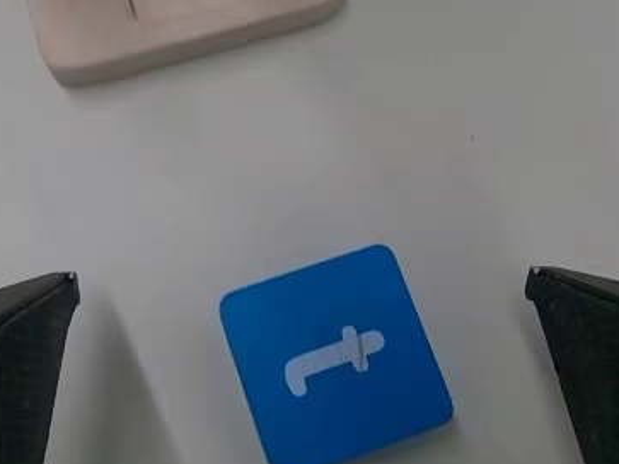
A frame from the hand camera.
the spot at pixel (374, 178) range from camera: 0.139 m
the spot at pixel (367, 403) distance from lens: 0.110 m
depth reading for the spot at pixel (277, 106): 0.142 m
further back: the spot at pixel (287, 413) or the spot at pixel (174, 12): the spot at pixel (174, 12)
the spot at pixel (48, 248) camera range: 0.127 m
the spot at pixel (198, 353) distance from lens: 0.122 m
